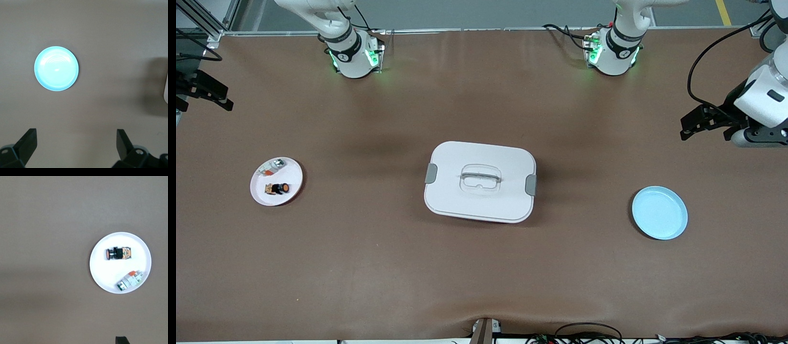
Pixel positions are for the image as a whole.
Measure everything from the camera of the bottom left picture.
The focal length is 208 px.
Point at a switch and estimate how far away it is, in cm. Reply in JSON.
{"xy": [118, 253], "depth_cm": 60.6}
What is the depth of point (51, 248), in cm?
62.7
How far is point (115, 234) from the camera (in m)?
0.609
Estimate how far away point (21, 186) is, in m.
0.601
